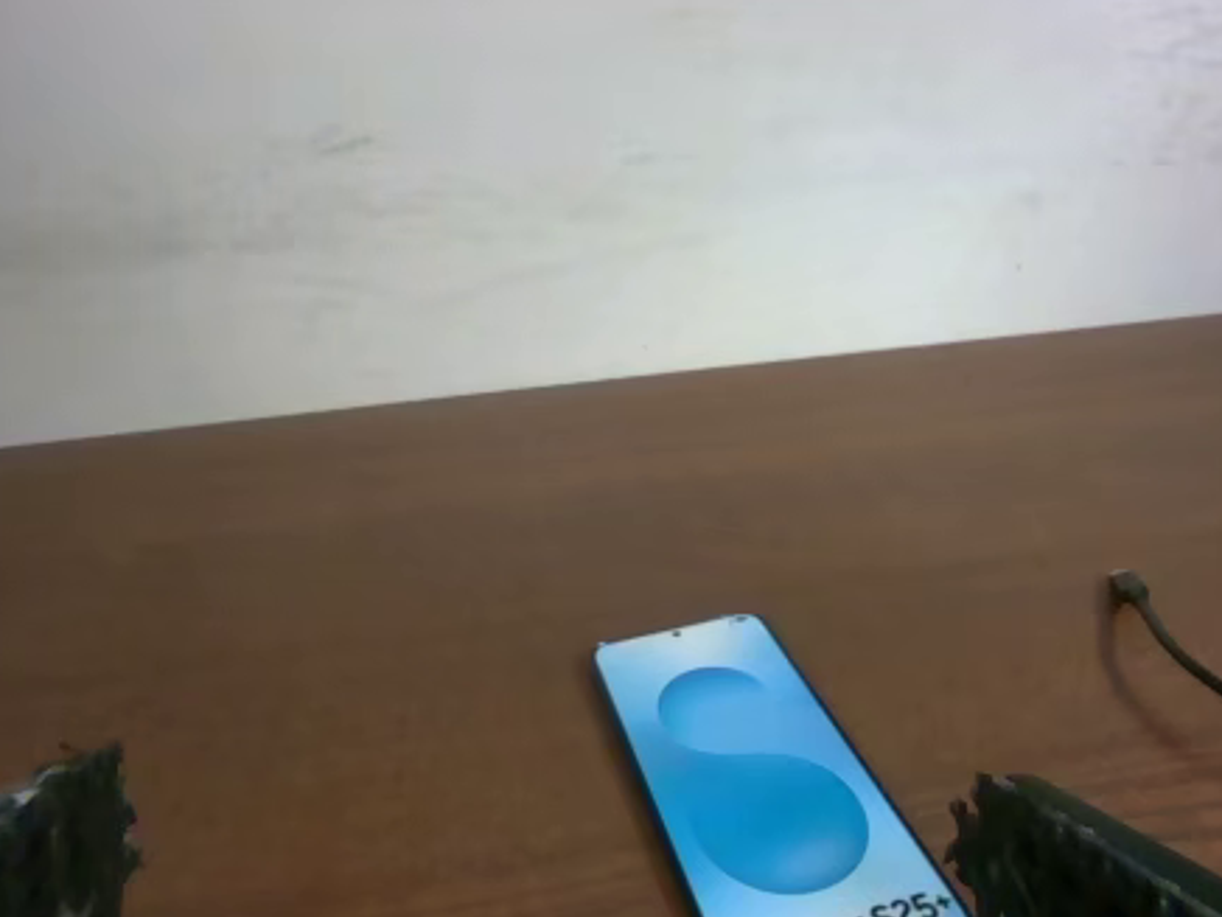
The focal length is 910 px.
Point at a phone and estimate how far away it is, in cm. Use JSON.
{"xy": [828, 907], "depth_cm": 27.0}
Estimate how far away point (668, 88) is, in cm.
54.9
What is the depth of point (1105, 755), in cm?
31.8
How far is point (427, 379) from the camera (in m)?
0.618
